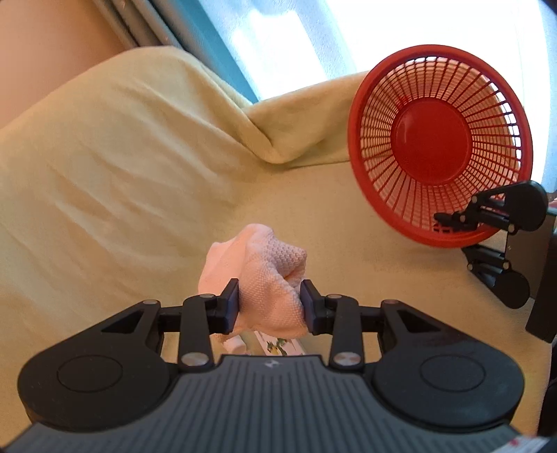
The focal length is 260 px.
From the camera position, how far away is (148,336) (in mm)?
68

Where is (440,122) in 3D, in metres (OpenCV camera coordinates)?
(0.218, -0.132, 0.275)

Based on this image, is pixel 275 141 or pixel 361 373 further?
pixel 275 141

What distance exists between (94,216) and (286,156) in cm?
41.2

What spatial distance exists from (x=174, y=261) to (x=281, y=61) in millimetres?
504

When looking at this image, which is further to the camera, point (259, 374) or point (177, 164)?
point (177, 164)

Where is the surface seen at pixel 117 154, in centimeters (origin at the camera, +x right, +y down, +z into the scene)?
(-23.4, -10.1, 32.5)

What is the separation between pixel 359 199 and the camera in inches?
16.24

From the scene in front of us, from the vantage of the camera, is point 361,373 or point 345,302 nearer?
point 361,373

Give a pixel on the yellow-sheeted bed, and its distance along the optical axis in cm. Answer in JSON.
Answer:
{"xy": [104, 174], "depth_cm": 30.5}

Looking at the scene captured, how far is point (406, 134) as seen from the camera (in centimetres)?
30.1

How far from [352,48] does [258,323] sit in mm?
640

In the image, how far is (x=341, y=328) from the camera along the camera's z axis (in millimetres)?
77

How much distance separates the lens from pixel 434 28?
39.2 cm

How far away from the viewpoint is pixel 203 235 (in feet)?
1.493

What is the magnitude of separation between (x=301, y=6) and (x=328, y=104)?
24.9 centimetres

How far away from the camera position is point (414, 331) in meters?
0.077

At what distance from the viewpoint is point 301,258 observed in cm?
15.3
